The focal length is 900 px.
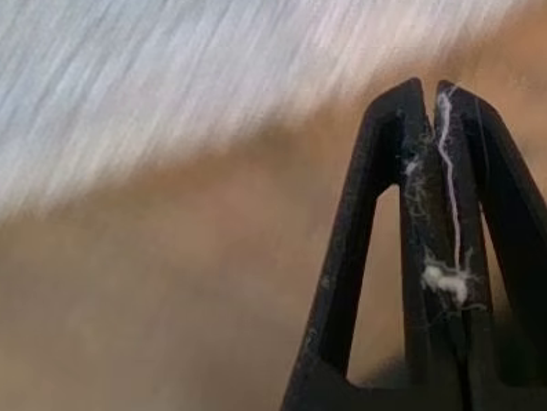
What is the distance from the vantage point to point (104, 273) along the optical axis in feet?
1.102

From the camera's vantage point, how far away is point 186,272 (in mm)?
356

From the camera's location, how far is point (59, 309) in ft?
1.132

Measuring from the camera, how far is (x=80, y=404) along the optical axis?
41.9 cm

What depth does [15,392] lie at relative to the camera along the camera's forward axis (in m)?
0.387

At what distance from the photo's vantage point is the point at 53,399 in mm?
403

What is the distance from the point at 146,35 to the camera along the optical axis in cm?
21.7

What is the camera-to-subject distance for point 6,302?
0.328 meters

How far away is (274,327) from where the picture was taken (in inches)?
16.79
